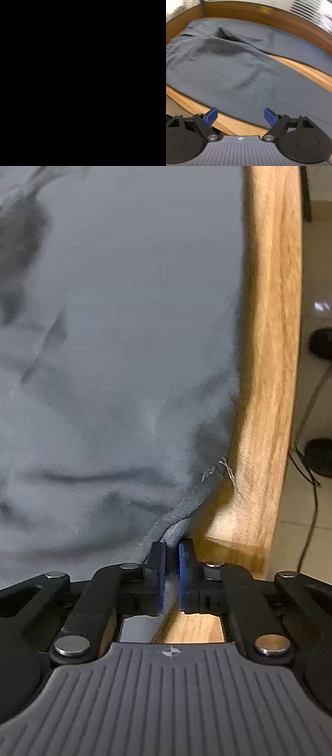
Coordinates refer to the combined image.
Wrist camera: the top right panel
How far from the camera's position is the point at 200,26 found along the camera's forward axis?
1.453ft

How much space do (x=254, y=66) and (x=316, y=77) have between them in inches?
10.65

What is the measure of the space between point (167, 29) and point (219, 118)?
0.558m

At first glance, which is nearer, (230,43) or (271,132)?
(271,132)

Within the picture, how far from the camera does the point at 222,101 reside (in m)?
0.255

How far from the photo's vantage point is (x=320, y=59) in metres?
0.390

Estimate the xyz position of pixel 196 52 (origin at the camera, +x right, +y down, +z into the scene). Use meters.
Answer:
(-0.208, -0.128, 0.330)

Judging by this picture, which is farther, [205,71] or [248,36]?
[248,36]

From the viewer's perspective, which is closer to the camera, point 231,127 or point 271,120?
point 271,120

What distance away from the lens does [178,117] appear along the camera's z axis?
68 millimetres

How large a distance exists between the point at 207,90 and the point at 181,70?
0.494 ft

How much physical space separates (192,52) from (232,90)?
9.45 inches

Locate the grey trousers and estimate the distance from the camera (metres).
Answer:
[243, 71], 0.307 metres

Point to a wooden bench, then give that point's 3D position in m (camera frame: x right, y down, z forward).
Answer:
(230, 124), at (-0.046, 0.109, 0.232)

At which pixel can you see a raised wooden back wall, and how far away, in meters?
(288, 21), 0.426 meters

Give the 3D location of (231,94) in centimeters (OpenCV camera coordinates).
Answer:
(-4.9, 3.2, 26.7)

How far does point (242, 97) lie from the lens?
0.265 m

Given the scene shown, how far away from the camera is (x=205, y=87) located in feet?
0.887

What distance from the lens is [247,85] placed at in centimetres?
28.5

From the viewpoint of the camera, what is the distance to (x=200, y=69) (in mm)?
300
